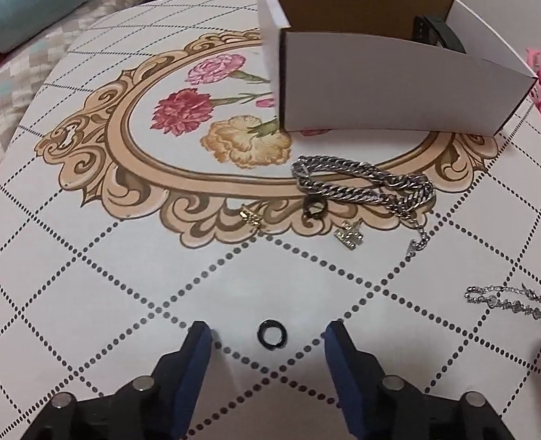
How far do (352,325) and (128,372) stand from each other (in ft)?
0.351

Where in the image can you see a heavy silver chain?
(363, 186)

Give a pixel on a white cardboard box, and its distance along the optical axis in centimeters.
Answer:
[396, 87], 13.5 centimeters

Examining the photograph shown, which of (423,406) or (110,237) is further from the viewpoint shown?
(110,237)

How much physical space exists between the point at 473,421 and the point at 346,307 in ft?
0.255

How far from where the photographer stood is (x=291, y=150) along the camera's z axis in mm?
160

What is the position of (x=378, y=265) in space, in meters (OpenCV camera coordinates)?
(0.052, 0.021, 0.130)

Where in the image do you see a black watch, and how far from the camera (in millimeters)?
[441,33], 146 millimeters

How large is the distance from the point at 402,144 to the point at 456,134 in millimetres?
53

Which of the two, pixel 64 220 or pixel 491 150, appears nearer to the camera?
pixel 64 220

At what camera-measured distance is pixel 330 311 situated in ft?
0.400

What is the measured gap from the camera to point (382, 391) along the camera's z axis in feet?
0.221

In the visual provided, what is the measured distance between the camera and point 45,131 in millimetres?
182

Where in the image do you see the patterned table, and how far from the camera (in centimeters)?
(100,290), 12.6 centimeters

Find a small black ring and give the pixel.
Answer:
(272, 335)

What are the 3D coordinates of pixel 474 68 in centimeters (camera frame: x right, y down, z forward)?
(11.2, -8.8, 11.4)

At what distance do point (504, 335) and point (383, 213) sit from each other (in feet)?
0.330

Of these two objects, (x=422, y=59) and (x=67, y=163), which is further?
(x=67, y=163)

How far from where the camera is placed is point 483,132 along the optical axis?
166 millimetres

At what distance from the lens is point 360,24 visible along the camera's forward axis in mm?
196

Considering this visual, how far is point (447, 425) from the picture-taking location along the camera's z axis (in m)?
0.055

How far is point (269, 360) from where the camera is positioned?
113 mm
